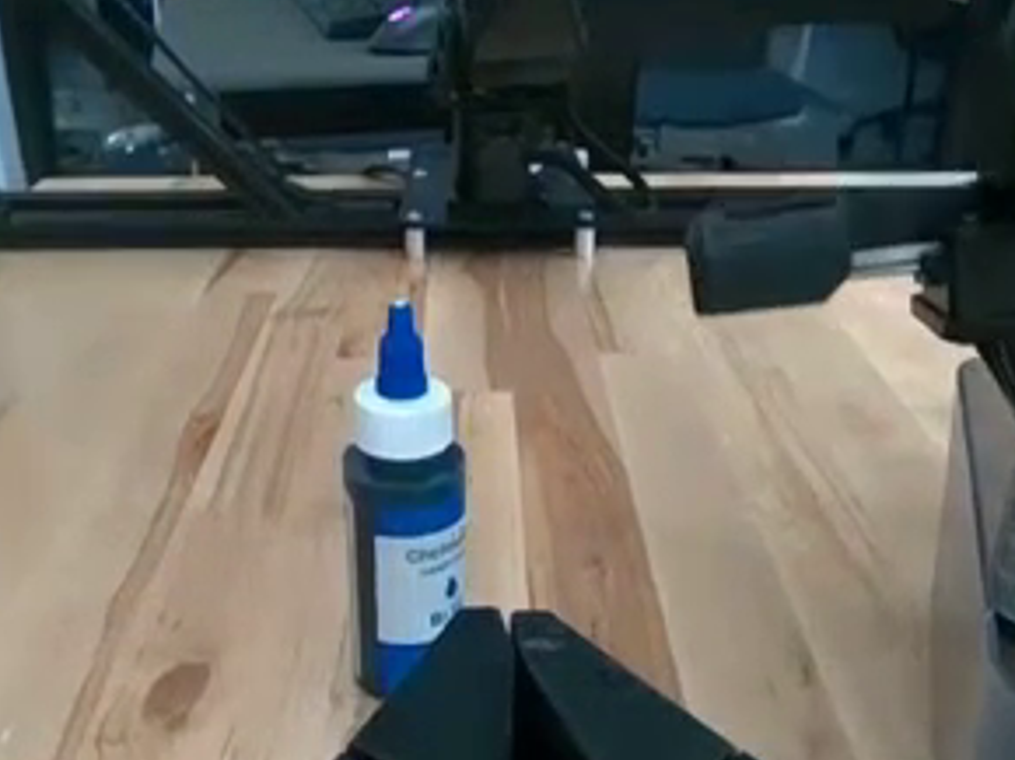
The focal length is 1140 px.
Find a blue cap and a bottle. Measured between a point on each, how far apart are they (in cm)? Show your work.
Blue cap: pixel (400, 380), depth ≈ 30.3 cm
Bottle: pixel (400, 460), depth ≈ 30.5 cm
Offset across the image ≈ 2.1 cm
Depth offset = 30.5 - 30.3 = 0.2 cm
Total distance = sqrt(offset across the image^2 + depth offset^2) = sqrt(2.1^2 + 0.2^2) = 2.1 cm
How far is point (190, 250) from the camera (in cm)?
74.3
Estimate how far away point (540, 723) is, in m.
0.083
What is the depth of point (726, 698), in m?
0.341
